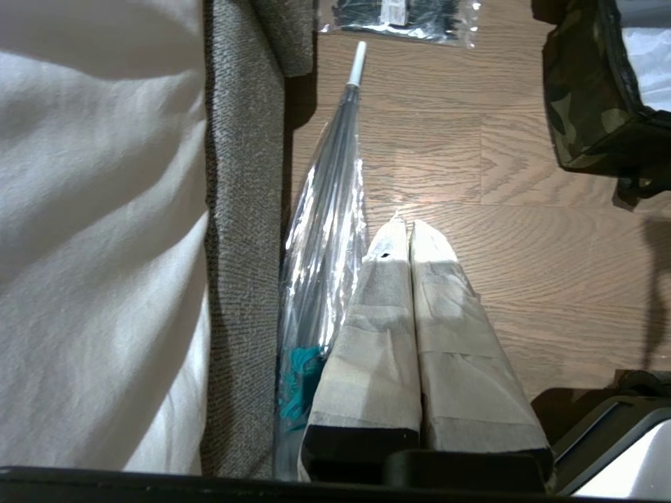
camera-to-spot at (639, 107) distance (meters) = 0.463
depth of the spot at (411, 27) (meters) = 0.653
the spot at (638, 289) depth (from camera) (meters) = 0.595
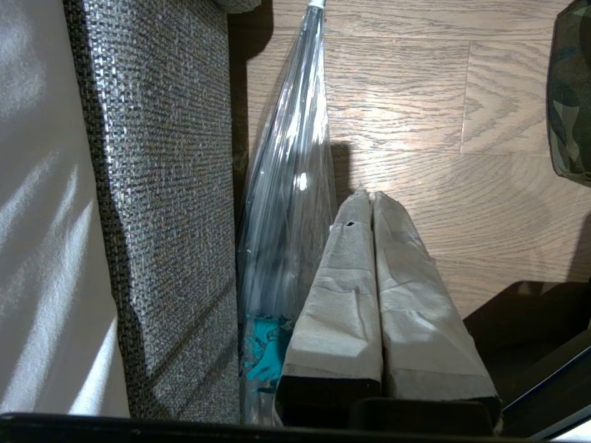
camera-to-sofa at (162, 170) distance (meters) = 0.255
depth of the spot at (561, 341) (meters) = 0.531
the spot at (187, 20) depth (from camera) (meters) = 0.289
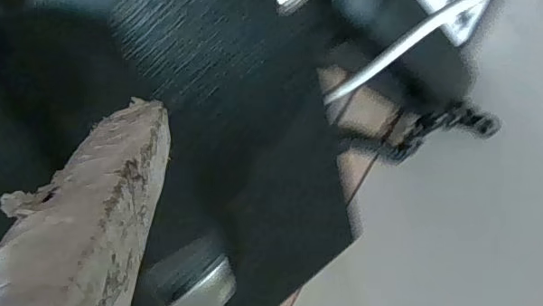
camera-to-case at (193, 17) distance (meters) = 0.180
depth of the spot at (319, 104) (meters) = 0.230
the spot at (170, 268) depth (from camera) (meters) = 0.219
